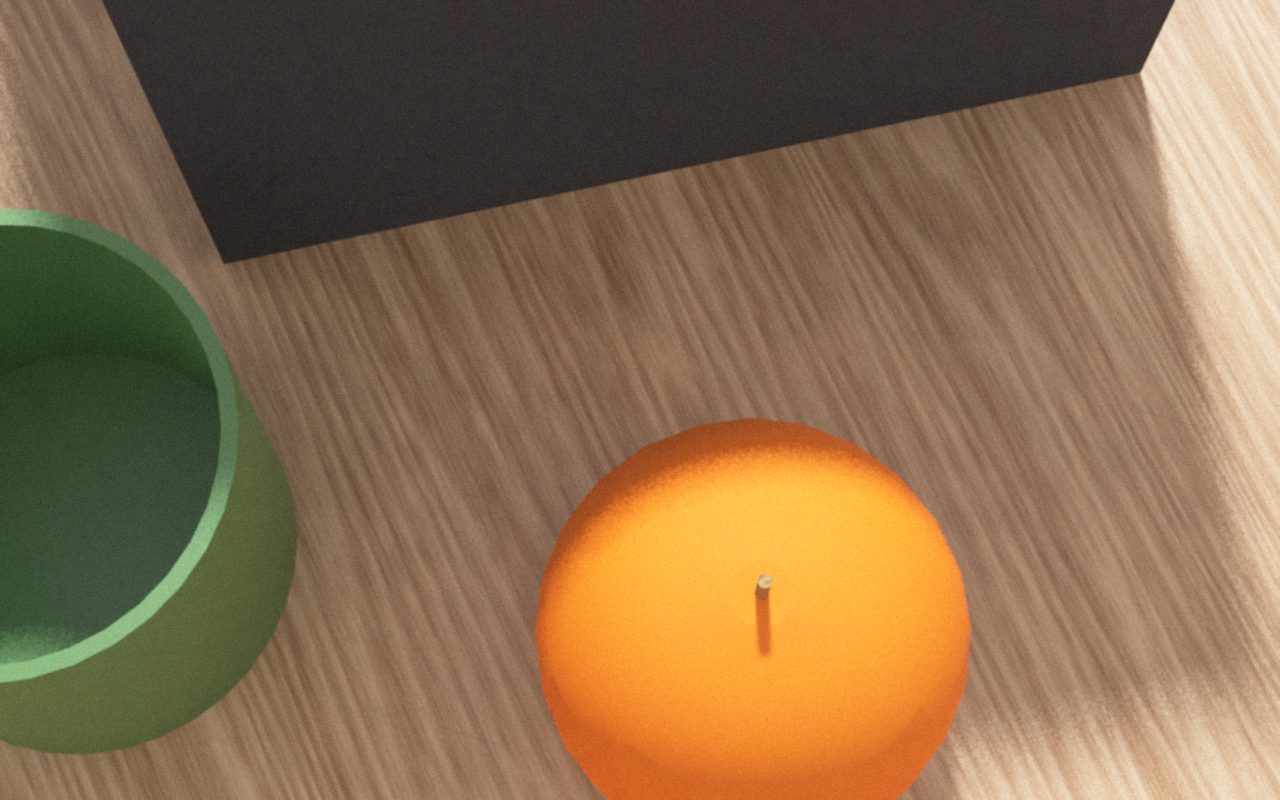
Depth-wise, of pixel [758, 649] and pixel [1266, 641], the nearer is pixel [758, 649].
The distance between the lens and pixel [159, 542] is fifty-one centimetres.
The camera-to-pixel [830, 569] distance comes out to forty-four centimetres.
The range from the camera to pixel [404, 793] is fifty centimetres.
